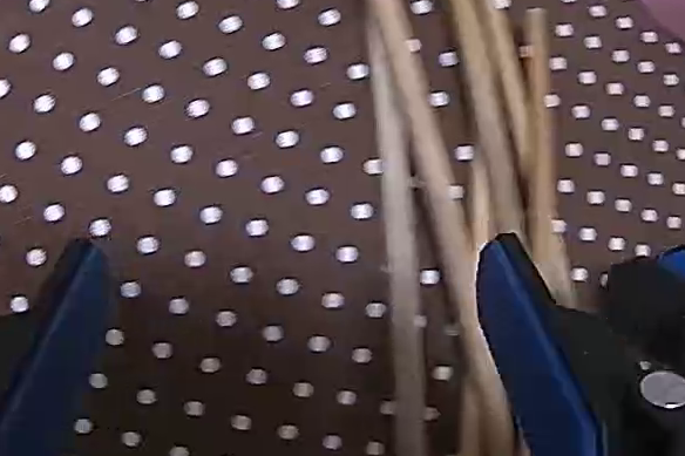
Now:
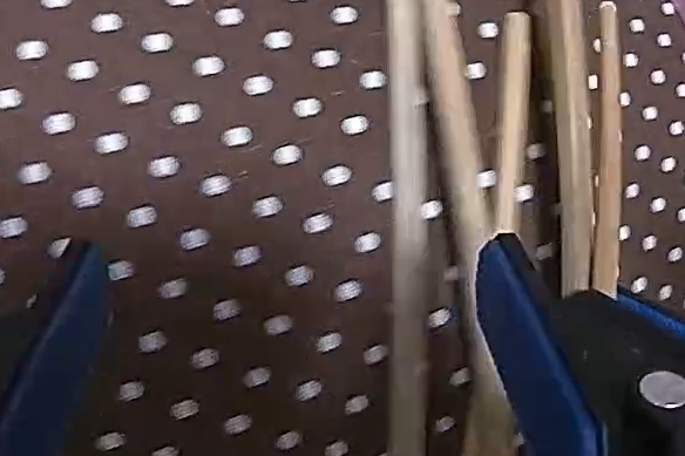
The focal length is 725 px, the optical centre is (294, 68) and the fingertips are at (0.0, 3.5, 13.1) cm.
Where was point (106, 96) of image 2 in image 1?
[112, 139]
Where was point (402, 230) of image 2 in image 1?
[388, 233]
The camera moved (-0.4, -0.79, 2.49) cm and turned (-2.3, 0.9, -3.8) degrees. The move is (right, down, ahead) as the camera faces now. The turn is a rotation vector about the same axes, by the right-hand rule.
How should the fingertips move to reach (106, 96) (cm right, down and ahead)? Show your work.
Match in image 1: (112, 139)
Lens distortion: small
Corrected for the turn = (112, 139) rotated by (2.3, -0.9, 3.8) degrees = (97, 97)
Parallax in x = 97 - 106 = -9 px, too small to triangulate
Estimated depth ≈ 14.2 cm
Right of the camera = (x - centre x) · depth / focal length = (106 - 294) · 14.2 / 725 = -3.7 cm
Down from the camera = (y - centre y) · depth / focal length = (96 - 68) · 14.2 / 725 = 0.5 cm
From the fingertips = (right, down, depth) - fingertips = (-3.7, 0.5, 14.2) - (0.0, 3.5, 13.1) = (-3.7, -3.0, 1.1) cm
Between the fingers? no
